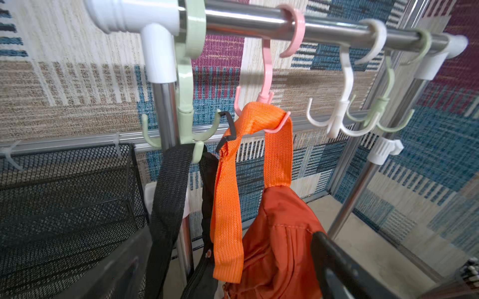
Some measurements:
How far in front of the end effector tip, along its axis, is the strap at (228,207) in centimeters? -> Roughly 6.7 cm.
How far should the hand move laterally to line up with the strap at (228,207) in centimeters? -> 0.3 cm to the left.
